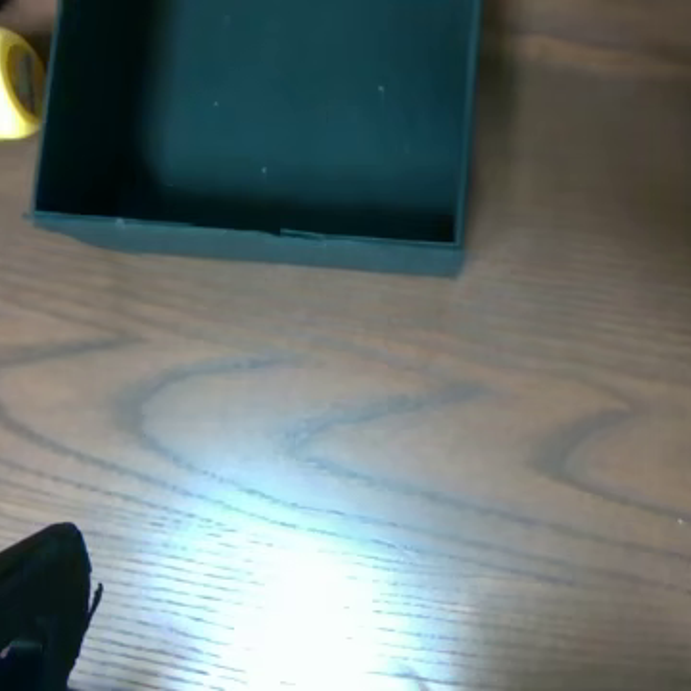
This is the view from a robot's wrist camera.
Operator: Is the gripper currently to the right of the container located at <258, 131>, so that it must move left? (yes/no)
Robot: Yes.
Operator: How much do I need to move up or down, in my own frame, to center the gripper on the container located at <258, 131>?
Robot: That's 34 mm up, gripper frame.
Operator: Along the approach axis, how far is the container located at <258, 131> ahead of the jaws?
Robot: Roughly 301 mm.
